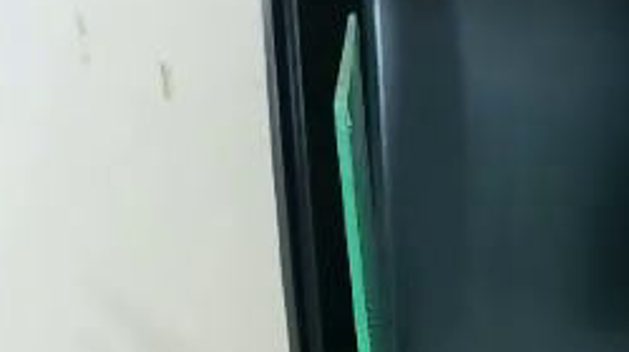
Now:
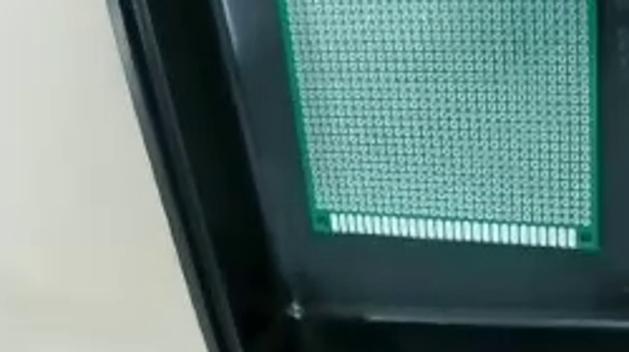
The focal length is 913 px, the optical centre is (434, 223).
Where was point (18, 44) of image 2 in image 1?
[221, 157]
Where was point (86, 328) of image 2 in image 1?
out of view
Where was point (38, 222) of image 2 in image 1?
[210, 307]
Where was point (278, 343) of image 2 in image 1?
out of view
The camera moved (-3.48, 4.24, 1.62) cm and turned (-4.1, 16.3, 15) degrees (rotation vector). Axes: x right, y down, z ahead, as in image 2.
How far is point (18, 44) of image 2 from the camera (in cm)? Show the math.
Match in image 1: (221, 157)
Lens distortion: too large to triangulate
Estimated depth ~ 25.7 cm
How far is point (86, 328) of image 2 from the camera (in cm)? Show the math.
Match in image 1: out of view, so can't triangulate
Estimated depth ~ 30.5 cm
